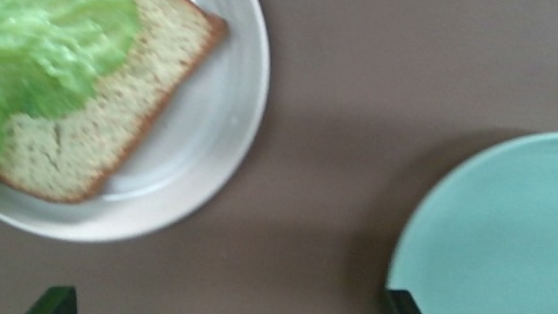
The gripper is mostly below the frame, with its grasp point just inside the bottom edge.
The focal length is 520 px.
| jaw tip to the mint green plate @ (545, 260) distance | 25.1cm |
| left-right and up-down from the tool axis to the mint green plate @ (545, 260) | right by 18.8cm, down by 5.4cm |
